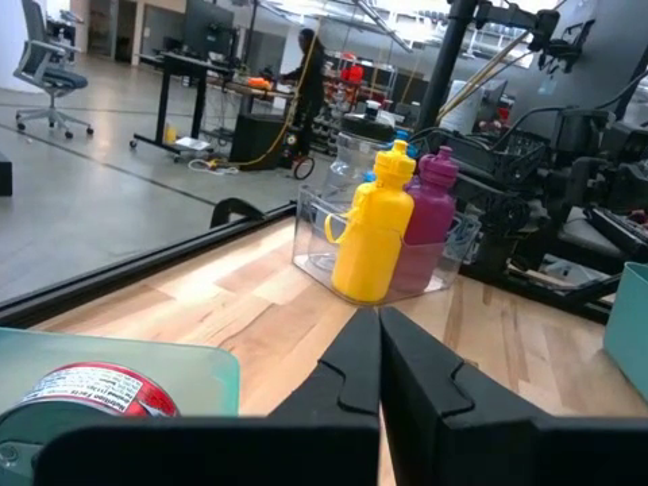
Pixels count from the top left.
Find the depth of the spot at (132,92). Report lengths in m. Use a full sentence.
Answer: The range from the camera to the spot at (132,92) is 5.370 m.
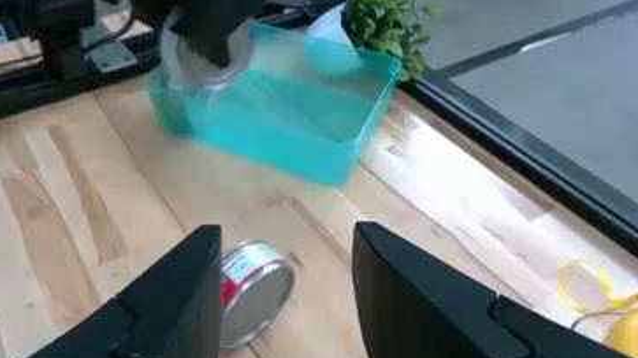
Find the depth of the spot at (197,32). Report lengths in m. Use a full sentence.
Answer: The range from the camera to the spot at (197,32) is 0.400 m.
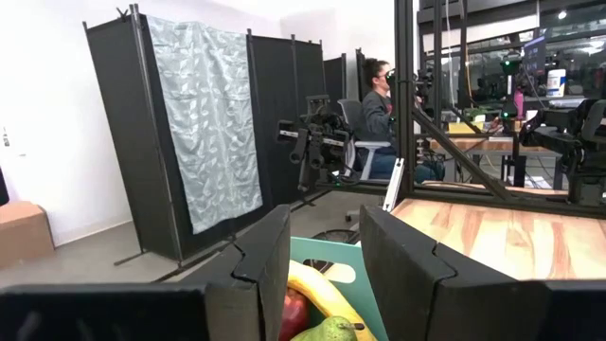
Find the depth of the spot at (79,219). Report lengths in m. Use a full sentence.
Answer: The range from the camera to the spot at (79,219) is 2.502 m.
